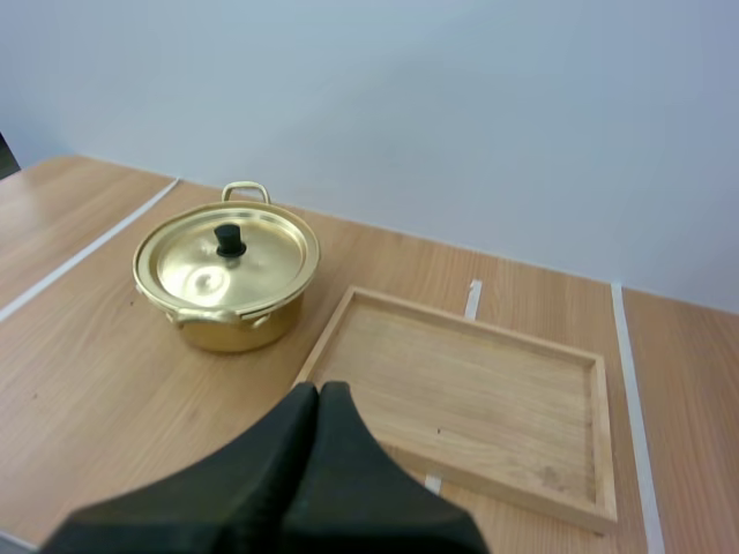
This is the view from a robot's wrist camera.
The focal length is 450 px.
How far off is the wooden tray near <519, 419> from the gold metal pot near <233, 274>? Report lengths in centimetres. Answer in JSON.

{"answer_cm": 28.0}

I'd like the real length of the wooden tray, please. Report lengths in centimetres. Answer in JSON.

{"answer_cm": 25.8}

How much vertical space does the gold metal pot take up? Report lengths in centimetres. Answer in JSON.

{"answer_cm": 10.0}

